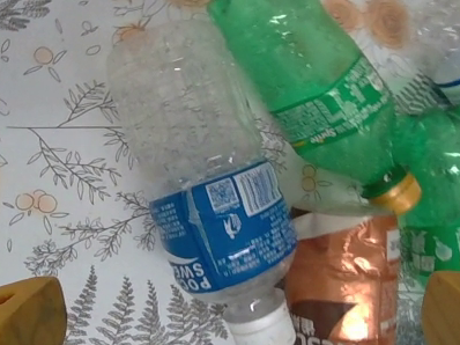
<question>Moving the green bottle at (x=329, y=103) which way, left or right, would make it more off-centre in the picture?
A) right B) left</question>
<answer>A</answer>
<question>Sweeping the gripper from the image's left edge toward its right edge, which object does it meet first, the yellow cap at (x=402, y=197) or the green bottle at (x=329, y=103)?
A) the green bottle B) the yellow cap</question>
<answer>A</answer>
